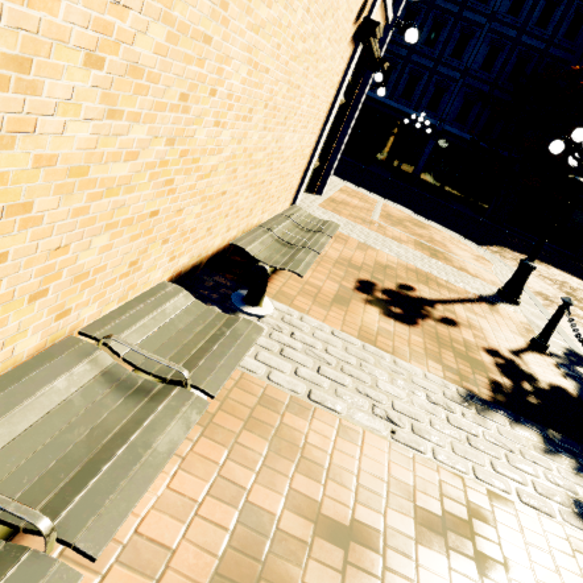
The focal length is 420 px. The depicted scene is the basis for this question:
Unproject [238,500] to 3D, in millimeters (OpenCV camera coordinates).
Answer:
(-261, 1072, 2399)

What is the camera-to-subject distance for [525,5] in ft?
63.8

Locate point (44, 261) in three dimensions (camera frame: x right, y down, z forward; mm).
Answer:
(-1161, -158, 2144)

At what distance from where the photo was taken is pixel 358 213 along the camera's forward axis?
10.1 metres

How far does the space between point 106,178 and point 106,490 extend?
1454 mm

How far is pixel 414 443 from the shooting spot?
3244 millimetres

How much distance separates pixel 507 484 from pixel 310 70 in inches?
176

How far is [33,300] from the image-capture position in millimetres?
2223

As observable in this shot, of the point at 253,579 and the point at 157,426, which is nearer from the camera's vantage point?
the point at 157,426

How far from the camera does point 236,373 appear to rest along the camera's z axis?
3.26 meters

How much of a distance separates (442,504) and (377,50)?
7.84 metres

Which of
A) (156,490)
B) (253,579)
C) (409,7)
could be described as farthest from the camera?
(409,7)

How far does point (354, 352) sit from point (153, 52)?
2990mm

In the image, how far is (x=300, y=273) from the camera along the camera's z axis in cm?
378

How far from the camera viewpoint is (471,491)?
10.00 feet

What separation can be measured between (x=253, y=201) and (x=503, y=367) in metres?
3.68

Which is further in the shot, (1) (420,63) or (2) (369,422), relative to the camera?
(1) (420,63)

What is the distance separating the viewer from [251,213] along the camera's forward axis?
514 cm

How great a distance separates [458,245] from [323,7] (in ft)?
30.7

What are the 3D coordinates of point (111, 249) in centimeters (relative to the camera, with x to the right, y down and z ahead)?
(-106, -27, 264)

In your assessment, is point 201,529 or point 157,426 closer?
point 157,426

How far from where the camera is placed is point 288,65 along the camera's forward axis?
12.7ft

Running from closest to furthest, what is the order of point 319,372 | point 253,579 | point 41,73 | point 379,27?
point 41,73
point 253,579
point 319,372
point 379,27
